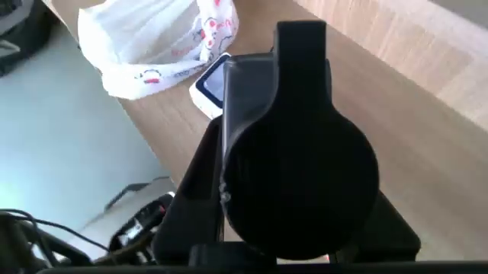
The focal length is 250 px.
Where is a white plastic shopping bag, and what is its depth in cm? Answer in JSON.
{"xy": [151, 40], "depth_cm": 57.8}
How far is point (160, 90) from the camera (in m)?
0.542
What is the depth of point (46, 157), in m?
1.337
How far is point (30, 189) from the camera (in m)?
1.273
